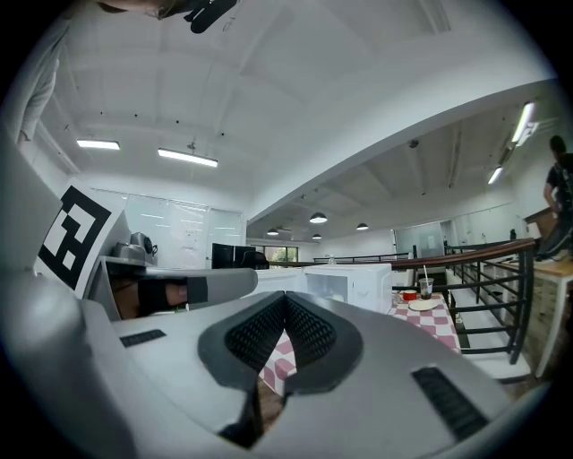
Checking: how far is the point at (322, 221) from my camera right now? [metres] Tell me briefly. Close to 3.79 meters.
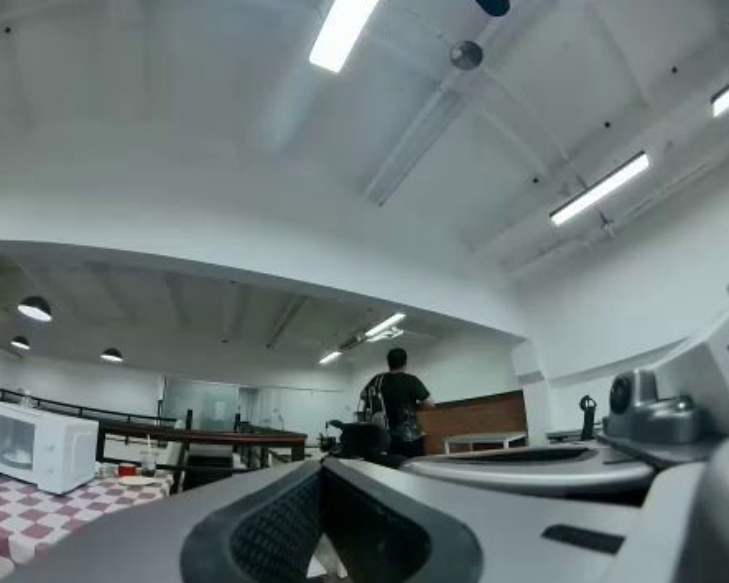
Checking: how far is the point at (320, 401) from my camera right now? [metres] Tell me briefly. Close to 5.01 meters.
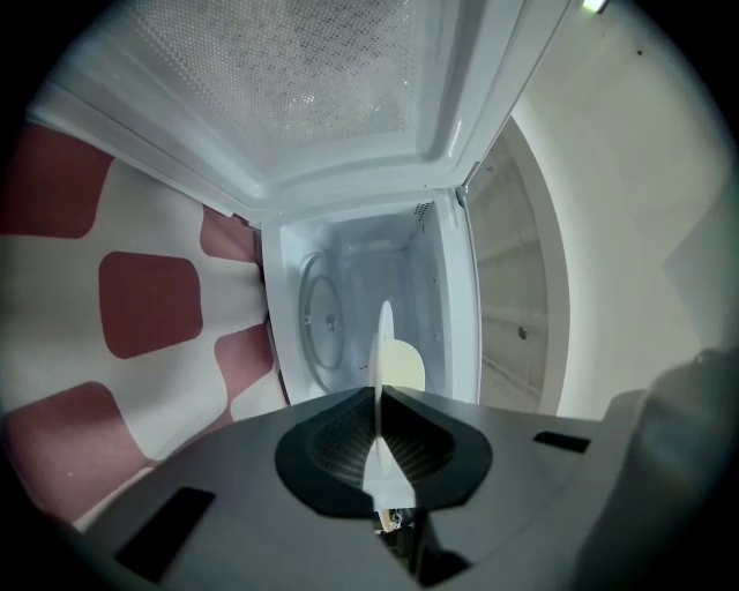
Checking: how far is the point at (356, 269) from my camera right now? [metres] Tell me briefly. Close to 0.43 meters.
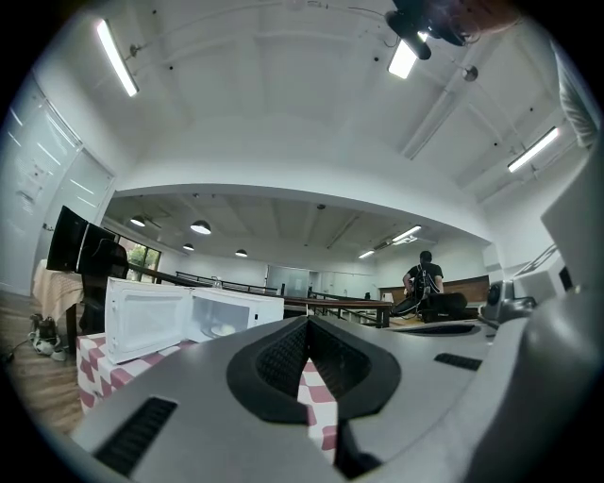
Checking: how far is the point at (220, 241) from my camera right now? [metres] Tell me briefly. Close to 4.85 meters.
